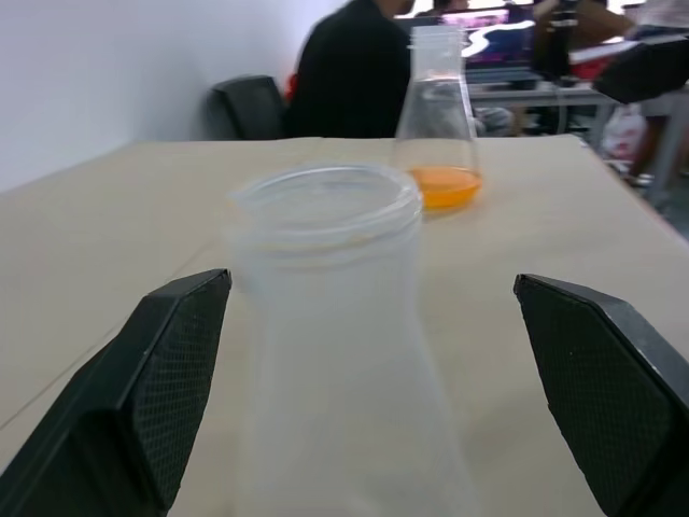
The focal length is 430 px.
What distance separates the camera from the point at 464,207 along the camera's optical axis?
42.8 centimetres

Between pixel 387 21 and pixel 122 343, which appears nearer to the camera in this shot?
pixel 122 343

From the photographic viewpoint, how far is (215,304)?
0.089 m

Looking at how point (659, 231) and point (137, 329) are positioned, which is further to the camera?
point (659, 231)

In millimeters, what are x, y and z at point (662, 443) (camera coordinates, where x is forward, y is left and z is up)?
(58, -44, -25)

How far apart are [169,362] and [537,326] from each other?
0.244ft

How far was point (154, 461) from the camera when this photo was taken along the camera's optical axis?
0.202ft

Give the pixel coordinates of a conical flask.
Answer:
(436, 120)

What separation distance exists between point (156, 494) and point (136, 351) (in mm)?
22

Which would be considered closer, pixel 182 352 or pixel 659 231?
pixel 182 352

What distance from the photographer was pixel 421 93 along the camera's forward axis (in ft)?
1.254

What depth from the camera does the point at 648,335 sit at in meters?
0.067

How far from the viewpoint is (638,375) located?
0.061 meters

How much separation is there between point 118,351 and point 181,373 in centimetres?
1.1

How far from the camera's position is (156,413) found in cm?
6.2

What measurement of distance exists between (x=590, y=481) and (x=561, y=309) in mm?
30

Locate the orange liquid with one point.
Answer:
(444, 186)

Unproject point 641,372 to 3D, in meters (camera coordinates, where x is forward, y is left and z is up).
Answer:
(0.061, -0.043, -0.016)

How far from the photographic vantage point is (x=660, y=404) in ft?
0.189
